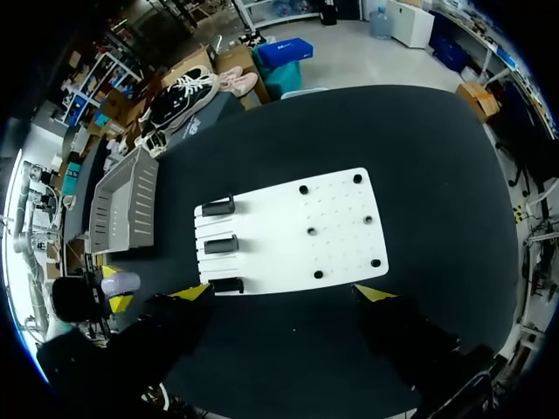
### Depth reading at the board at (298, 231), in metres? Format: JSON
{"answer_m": 0.260}

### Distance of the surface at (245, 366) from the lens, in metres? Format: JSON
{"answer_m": 0.250}

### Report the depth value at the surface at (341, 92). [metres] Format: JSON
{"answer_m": 0.289}

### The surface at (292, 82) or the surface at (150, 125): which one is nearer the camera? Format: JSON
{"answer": "surface at (150, 125)"}

